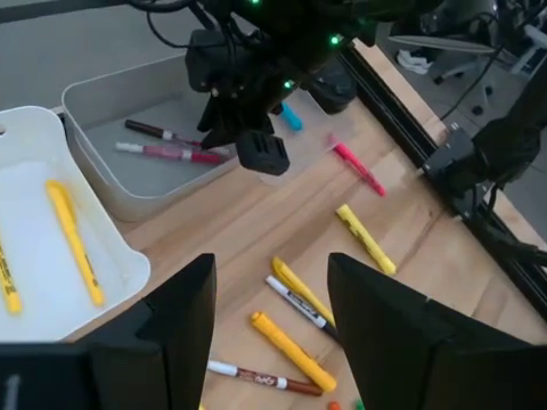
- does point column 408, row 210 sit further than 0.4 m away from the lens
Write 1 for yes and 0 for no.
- 1
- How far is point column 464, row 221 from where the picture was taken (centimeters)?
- 69.8 cm
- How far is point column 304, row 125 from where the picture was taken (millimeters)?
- 602 mm
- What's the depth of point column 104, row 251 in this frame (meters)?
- 0.360 m
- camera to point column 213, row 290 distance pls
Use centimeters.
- 9.8 cm
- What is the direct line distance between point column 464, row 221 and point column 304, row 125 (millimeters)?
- 348 mm
